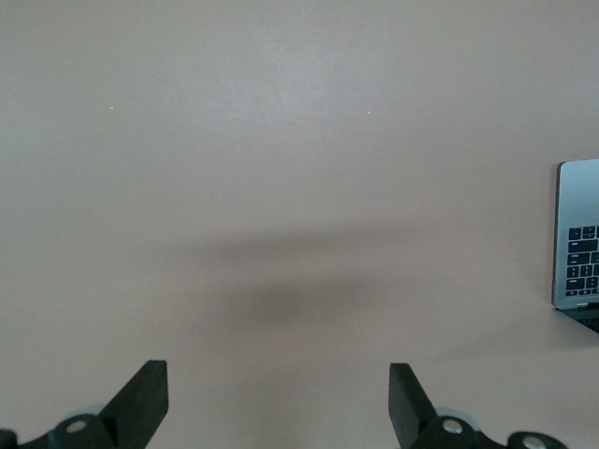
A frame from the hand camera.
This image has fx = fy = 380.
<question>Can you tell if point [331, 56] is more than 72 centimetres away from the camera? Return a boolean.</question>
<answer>false</answer>
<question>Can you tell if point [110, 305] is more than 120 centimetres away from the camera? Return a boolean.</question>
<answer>false</answer>
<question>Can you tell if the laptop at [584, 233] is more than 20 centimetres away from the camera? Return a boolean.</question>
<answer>true</answer>
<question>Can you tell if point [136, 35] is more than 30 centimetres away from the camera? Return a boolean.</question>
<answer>true</answer>
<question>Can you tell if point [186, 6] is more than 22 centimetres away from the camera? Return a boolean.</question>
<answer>true</answer>
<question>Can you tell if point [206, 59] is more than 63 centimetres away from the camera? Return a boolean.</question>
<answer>false</answer>
